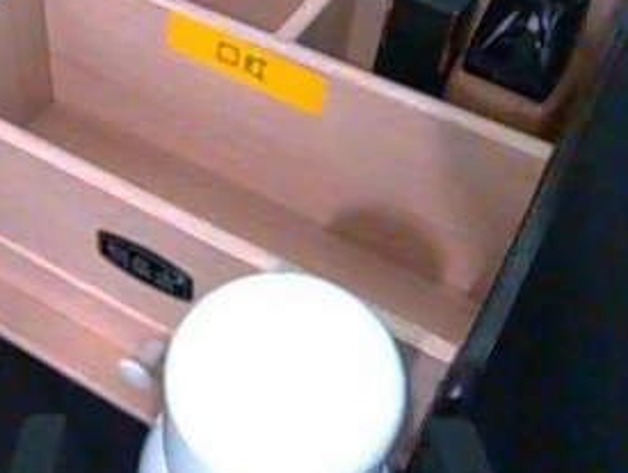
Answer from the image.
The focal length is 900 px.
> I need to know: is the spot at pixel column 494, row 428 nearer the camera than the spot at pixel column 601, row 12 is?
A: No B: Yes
A
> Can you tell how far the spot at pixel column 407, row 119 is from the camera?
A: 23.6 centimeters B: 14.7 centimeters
A
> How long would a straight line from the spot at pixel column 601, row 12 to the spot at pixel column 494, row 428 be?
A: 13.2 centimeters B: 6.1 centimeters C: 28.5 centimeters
A
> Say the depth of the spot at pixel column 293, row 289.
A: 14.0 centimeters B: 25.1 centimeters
A
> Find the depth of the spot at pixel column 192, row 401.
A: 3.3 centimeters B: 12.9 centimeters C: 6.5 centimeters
B
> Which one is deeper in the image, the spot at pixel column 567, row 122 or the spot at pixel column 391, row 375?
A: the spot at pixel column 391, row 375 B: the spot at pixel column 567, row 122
B
